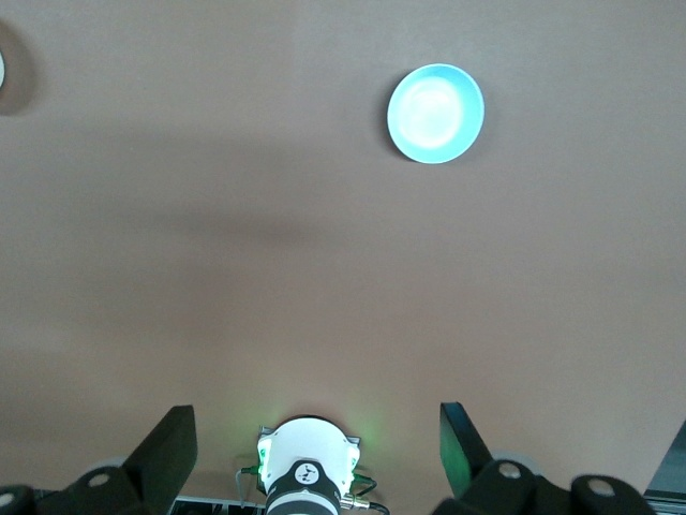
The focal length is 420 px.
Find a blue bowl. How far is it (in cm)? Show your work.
Location: (436, 102)
Opposite edges: (390, 136), (480, 91)
Span in pixels = √((480 − 390)² + (136 − 91)²) = 101 px
Real span ≈ 12.3 cm
Distance from the camera = focal length × real span ÷ span in pixels = 420 × 12.3 ÷ 101 = 51.1 cm
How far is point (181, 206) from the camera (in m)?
0.607
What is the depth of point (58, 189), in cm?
59.8
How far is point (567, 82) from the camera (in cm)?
54.2
